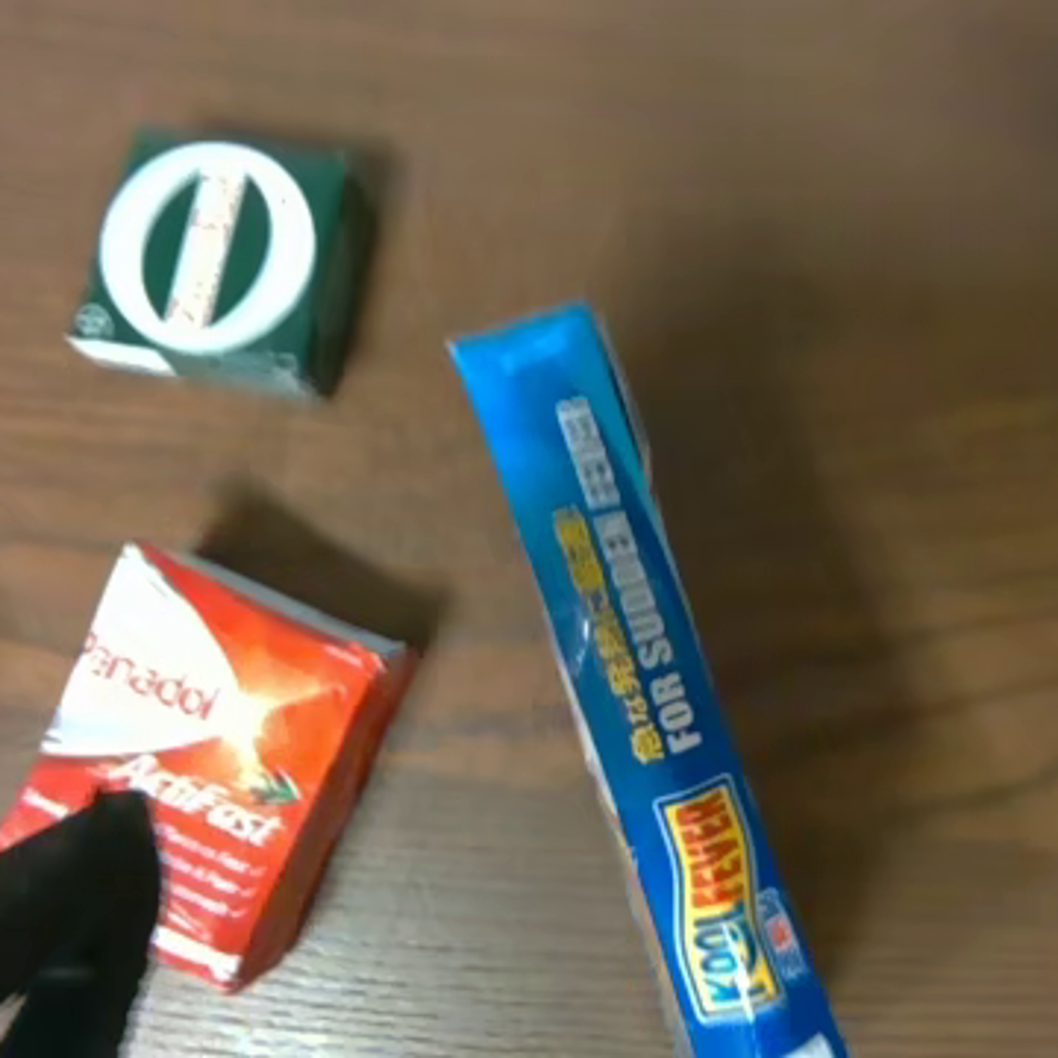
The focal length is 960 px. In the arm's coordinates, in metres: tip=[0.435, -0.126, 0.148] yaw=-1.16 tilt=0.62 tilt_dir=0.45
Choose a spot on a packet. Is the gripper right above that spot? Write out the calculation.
Packet: at (747, 1009)
Spot straight below the gripper: (626, 814)
Offset right in the picture ≈ 0.020 m
Offset up in the picture ≈ -0.030 m
Picture right, in the arm's axes = (cos(yaw), sin(yaw)) = (cos(-1.16), sin(-1.16)) = (0.399, -0.917)
Picture up, in the arm's axes = (-sin(yaw), cos(yaw)) = (0.917, 0.399)
Move = offset right · picture right + offset up · picture up = 0.020 · (0.399, -0.917) + (-0.030) · (0.917, 0.399) = (-0.020, -0.030) m
Goal = tip + move = (0.435, -0.126) + (-0.020, -0.030) = (0.415, -0.156) m
Length of the move = √((-0.020)² + (-0.030)²) = 0.036 m
Lined up (within 0.02 m)? 0.036 ≥ 0.02, so no
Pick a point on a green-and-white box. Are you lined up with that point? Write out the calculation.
Green-and-white box: at (230, 239)
Spot straight below the gripper: (626, 814)
Offset right in the picture ≈ -0.105 m
Offset up in the picture ≈ 0.135 m
Picture right, in the arm's axes = (cos(yaw), sin(yaw)) = (cos(-1.16), sin(-1.16)) = (0.399, -0.917)
Picture up, in the arm's axes = (-sin(yaw), cos(yaw)) = (0.917, 0.399)
Move = offset right · picture right + offset up · picture up = -0.105 · (0.399, -0.917) + 0.135 · (0.917, 0.399) = (0.082, 0.150) m
Goal = tip + move = (0.435, -0.126) + (0.082, 0.150) = (0.517, 0.024) m
Length of the move = √(0.082² + 0.150²) = 0.171 m
Lined up (within 0.02 m)? 0.171 ≥ 0.02, so no
